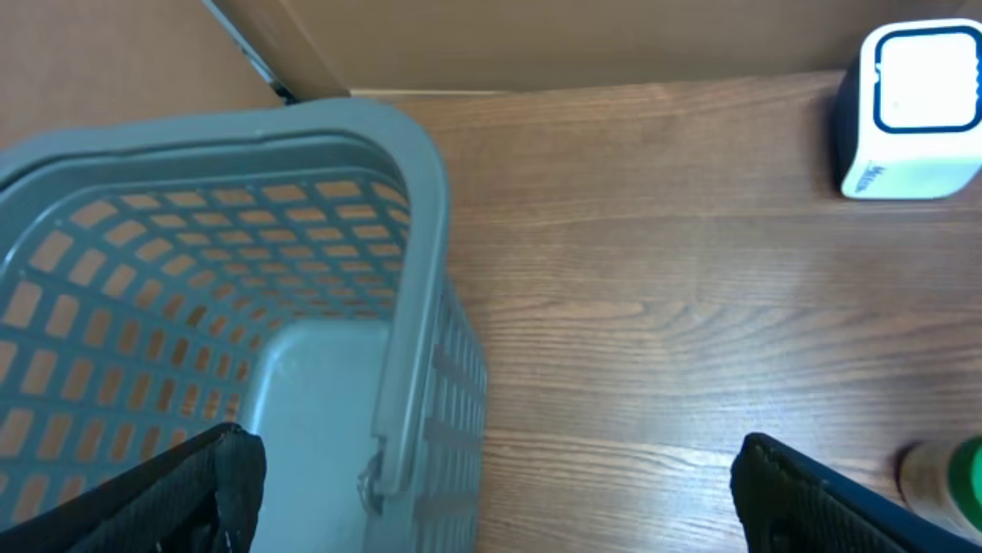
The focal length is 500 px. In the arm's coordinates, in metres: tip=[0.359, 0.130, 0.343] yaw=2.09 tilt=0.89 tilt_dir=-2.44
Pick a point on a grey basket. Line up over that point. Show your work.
Grey basket: at (226, 292)
Spot straight below the gripper: (581, 489)
Error right in the picture ≈ -0.282 m
Error up in the picture ≈ 0.150 m
Picture right, in the arm's axes = (cos(yaw), sin(yaw)) = (cos(2.09), sin(2.09)) = (-0.496, 0.868)
Picture up, in the arm's axes = (-sin(yaw), cos(yaw)) = (-0.868, -0.496)
Move = error right * picture right + error up * picture up = -0.282 * (-0.496, 0.868) + 0.150 * (-0.868, -0.496) = (0.010, -0.319) m
New position = tip + move = (0.359, 0.130) + (0.010, -0.319) = (0.369, -0.189) m
Length of the move = sqrt(0.010^2 + (-0.319)^2) = 0.319 m
Lined up to begin with (within 0.02 m)? 0.319 >= 0.02, so no
